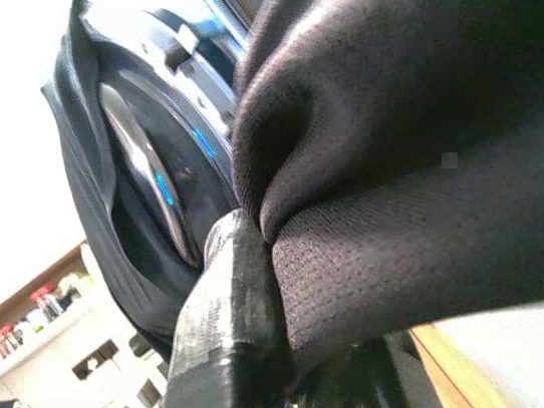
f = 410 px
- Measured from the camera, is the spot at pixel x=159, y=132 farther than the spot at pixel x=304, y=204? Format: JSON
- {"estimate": true}
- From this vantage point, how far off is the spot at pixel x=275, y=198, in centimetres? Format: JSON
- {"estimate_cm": 6.5}
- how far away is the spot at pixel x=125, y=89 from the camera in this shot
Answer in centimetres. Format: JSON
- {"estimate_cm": 35.8}
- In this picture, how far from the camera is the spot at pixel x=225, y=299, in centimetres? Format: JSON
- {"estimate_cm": 6.1}
